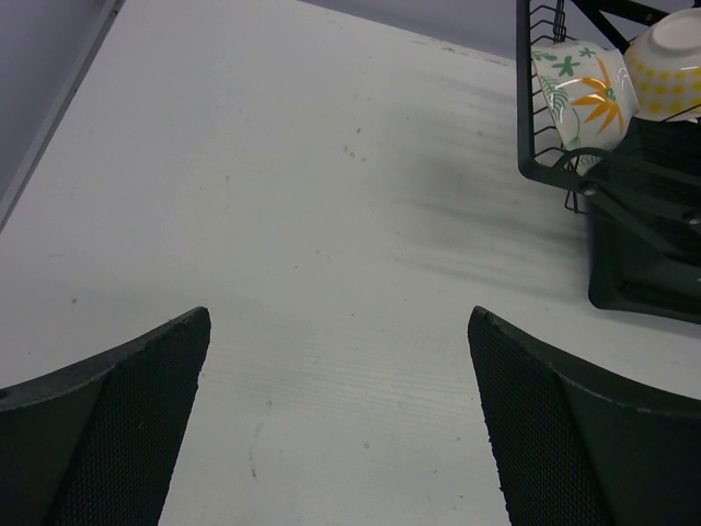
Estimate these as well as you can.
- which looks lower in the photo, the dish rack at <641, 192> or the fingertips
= the fingertips
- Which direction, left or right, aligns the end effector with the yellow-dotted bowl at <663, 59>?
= right
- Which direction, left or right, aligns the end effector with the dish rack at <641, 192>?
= right
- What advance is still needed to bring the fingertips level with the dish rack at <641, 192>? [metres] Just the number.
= 0.180
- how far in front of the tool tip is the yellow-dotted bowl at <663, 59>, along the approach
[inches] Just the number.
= 12.7
